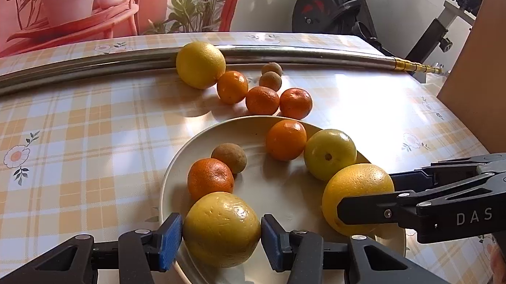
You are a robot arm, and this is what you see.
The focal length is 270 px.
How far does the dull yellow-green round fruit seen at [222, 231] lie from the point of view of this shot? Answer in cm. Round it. It's roughly 13 cm from the lens.
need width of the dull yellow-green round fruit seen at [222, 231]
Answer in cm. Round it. I'd say 4 cm.
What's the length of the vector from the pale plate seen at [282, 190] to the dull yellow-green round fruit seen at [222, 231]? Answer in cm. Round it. Roughly 11 cm in a straight line.
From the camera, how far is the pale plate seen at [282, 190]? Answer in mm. The depth is 226 mm.
